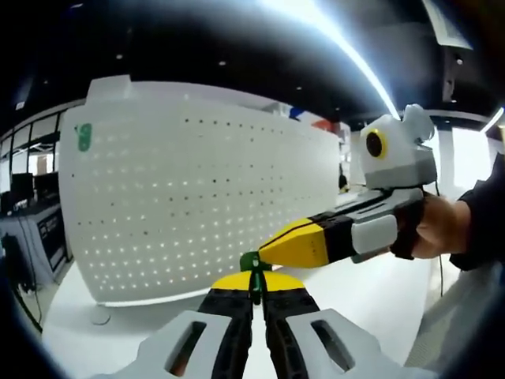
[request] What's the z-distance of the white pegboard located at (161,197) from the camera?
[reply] ~23.6 centimetres
